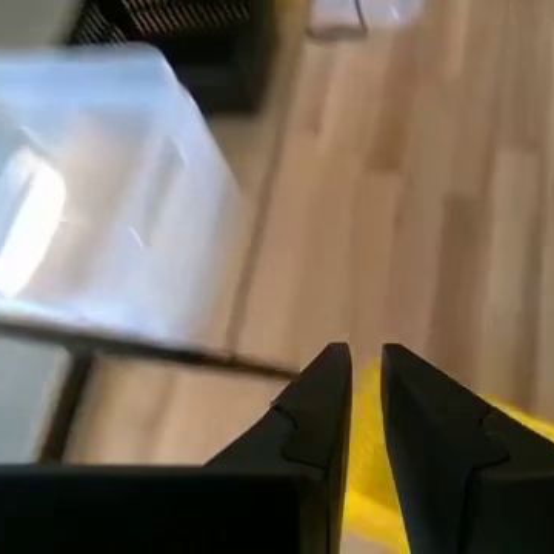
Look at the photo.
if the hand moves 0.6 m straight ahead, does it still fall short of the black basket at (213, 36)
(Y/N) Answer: N
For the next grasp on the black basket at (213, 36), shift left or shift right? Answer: left
